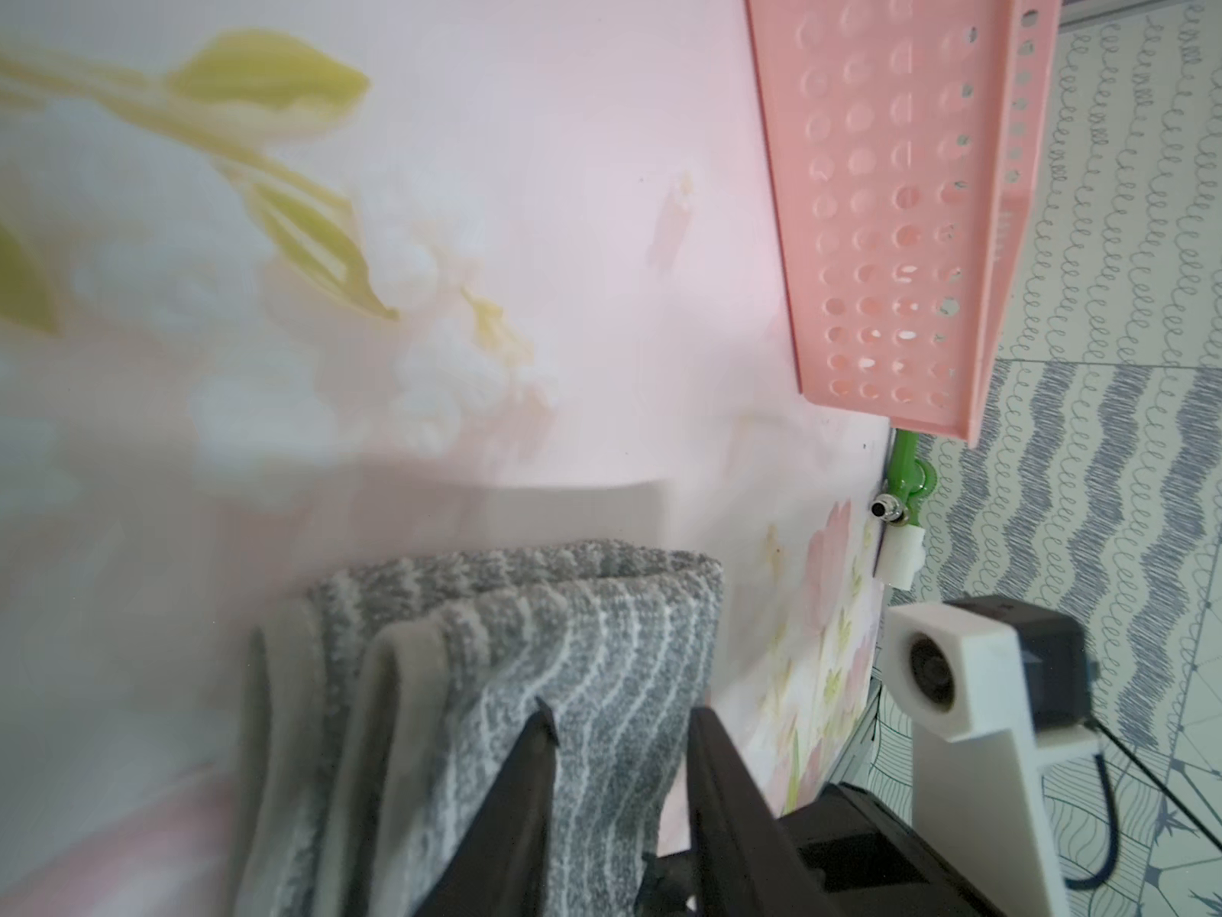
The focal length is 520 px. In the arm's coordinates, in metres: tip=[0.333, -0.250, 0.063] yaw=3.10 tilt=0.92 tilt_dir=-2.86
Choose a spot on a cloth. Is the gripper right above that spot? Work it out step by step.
Cloth: at (384, 743)
Going straight down, the gripper lands at: (557, 697)
Gap right in the image ≈ -0.028 m
Gap up in the image ≈ 0.000 m
Image right, in the arm's axes = (cos(yaw), sin(yaw)) = (cos(3.10), sin(3.10)) = (-0.999, 0.042)
Image up, in the arm's axes = (-sin(yaw), cos(yaw)) = (-0.042, -0.999)
Move = gap right · image right + gap up · image up = -0.028 · (-0.999, 0.042) + 0.000 · (-0.042, -0.999) = (0.028, -0.001) m
Goal = tip + move = (0.333, -0.250) + (0.028, -0.001) = (0.361, -0.251) m
Length of the move = √(0.028² + (-0.001)²) = 0.028 m
Lined up (within 0.02 m)? 0.028 ≥ 0.02, so no
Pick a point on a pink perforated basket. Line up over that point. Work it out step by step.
Pink perforated basket: at (899, 87)
Going straight down, the gripper lands at: (557, 697)
Gap right in the image ≈ 0.151 m
Gap up in the image ≈ 0.145 m
Image right, in the arm's axes = (cos(yaw), sin(yaw)) = (cos(3.10), sin(3.10)) = (-0.999, 0.042)
Image up, in the arm's axes = (-sin(yaw), cos(yaw)) = (-0.042, -0.999)
Move = gap right · image right + gap up · image up = 0.151 · (-0.999, 0.042) + 0.145 · (-0.042, -0.999) = (-0.157, -0.139) m
Goal = tip + move = (0.333, -0.250) + (-0.157, -0.139) = (0.176, -0.389) m
Length of the move = √((-0.157)² + (-0.139)²) = 0.210 m
Lined up to begin with (within 0.02 m)? 0.210 ≥ 0.02, so no
